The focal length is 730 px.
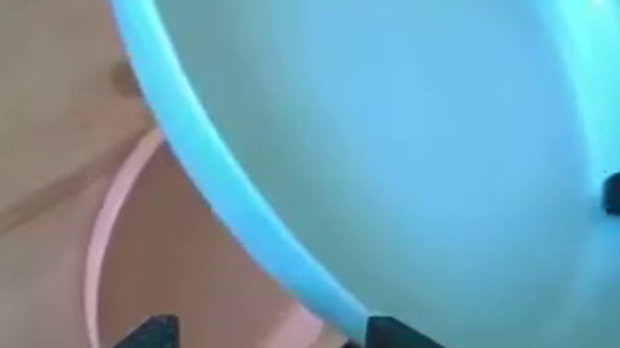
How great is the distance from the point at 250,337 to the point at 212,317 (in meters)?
0.040

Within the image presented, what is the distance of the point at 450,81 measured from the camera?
212 mm

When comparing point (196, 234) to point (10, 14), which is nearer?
point (10, 14)

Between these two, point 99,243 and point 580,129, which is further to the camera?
point 99,243

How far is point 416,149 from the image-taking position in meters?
0.195

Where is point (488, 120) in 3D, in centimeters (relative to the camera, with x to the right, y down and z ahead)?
(5.0, -1.5, 21.7)

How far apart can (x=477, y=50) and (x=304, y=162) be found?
82mm

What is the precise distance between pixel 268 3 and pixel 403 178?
5.5cm

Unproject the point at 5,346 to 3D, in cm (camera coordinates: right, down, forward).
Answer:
(-13.1, 7.4, 29.5)

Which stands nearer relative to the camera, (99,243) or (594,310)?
(594,310)

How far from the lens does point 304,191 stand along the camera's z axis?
16.3 centimetres

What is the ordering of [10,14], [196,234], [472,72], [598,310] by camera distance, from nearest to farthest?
[598,310]
[472,72]
[10,14]
[196,234]

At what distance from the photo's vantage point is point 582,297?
0.203 meters

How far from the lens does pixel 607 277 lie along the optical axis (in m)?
0.209

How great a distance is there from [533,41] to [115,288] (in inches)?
8.10

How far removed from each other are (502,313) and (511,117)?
63 millimetres

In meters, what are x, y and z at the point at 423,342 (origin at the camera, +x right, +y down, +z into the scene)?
(0.014, 0.022, 0.096)

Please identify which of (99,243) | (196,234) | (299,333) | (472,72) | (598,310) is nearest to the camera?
(598,310)

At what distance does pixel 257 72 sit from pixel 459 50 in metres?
0.076

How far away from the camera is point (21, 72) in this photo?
0.269 m

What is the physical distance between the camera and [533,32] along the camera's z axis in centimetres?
24.2

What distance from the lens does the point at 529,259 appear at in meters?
0.204

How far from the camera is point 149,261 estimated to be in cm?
34.3
